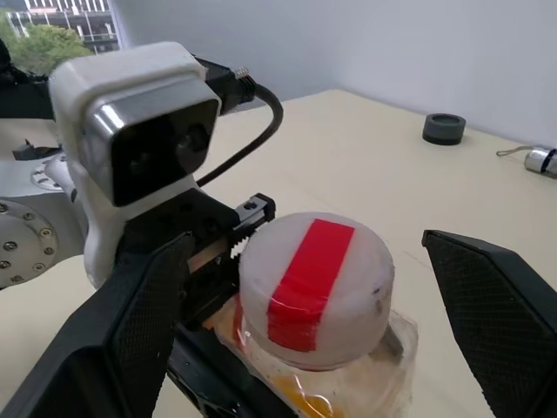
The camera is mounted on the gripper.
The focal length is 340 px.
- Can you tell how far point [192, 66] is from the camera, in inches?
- 4.4 inches.
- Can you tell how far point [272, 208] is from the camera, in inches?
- 6.5 inches.
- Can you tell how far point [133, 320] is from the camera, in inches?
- 2.6 inches.
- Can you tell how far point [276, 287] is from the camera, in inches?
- 3.5 inches.
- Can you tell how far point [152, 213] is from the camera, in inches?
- 5.7 inches.
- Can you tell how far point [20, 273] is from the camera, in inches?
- 7.1 inches.
